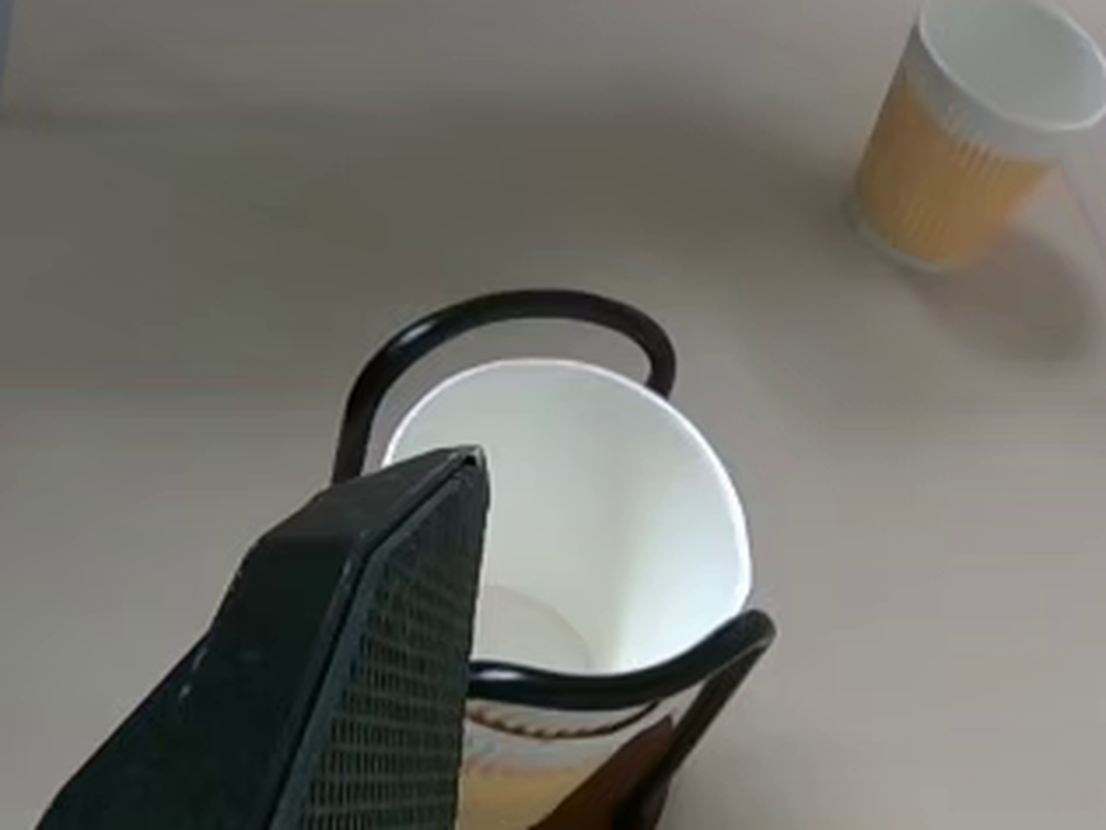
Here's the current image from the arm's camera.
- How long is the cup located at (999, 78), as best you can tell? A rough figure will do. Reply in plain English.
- Estimated 4 inches.
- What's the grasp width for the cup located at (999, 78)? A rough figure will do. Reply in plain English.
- Looks like 2 inches.
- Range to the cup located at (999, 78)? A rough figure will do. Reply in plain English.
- Roughly 18 inches from the viewpoint.
